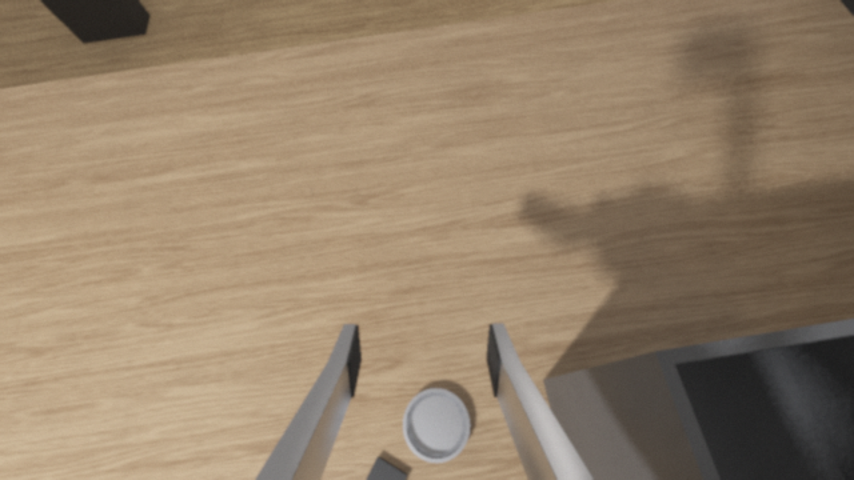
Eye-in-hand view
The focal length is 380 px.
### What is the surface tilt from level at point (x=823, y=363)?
about 90°

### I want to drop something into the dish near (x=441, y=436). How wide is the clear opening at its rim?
about 47 millimetres

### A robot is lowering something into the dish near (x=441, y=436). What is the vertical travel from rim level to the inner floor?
about 8 millimetres

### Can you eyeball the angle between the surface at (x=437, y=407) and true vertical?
about 90°

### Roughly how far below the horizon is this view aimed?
about 67°

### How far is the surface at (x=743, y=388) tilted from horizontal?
about 0°

